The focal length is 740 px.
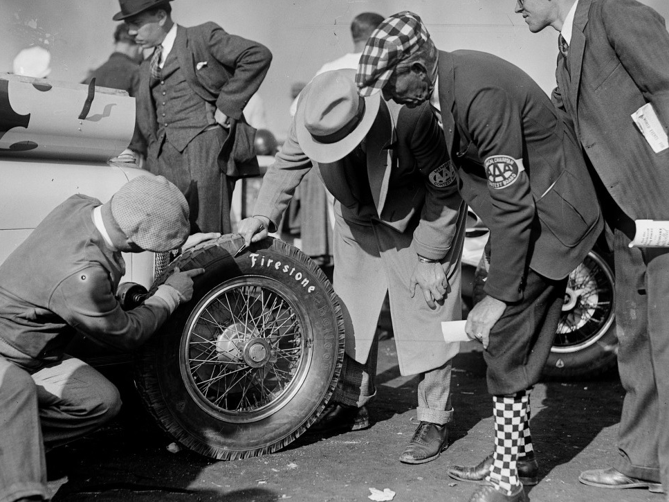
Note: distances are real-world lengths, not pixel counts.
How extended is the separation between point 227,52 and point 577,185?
263 centimetres

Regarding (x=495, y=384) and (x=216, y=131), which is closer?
(x=495, y=384)

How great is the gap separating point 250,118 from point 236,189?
79 cm

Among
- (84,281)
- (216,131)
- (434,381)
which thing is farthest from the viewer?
(216,131)

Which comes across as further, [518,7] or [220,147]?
[220,147]

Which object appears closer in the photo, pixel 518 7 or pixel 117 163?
pixel 518 7

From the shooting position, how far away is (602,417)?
13.2ft

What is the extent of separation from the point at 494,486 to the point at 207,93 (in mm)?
3021

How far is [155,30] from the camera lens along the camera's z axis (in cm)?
472

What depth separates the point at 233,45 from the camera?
15.2 ft

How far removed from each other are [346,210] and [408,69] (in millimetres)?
1086

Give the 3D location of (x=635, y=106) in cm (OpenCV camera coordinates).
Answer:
(110, -53, 273)

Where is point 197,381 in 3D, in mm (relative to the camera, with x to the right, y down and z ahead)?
(-627, 598, 3380)

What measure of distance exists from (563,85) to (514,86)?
1.36 ft

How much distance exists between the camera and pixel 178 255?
134 inches

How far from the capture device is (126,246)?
2.74m

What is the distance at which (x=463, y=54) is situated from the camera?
2.71 m

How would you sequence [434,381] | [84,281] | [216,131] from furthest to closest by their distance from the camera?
[216,131]
[434,381]
[84,281]

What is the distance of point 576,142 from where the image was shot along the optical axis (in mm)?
2914

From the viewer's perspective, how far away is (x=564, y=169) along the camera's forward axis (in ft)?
9.12

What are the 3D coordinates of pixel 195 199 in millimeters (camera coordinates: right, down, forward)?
(-886, -330, 4710)

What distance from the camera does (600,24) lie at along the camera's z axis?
2751 mm

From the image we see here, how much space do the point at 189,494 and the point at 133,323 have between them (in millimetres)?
718
